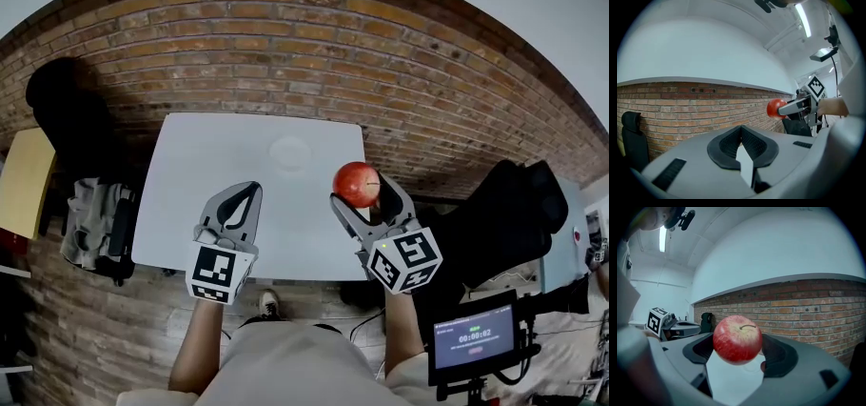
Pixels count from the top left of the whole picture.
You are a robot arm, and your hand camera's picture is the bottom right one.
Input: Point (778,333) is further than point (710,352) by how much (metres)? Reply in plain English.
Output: by 0.354 meters
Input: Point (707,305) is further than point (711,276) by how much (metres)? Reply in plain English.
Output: by 0.287 meters
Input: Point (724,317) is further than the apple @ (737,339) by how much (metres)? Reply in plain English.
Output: by 0.768 meters
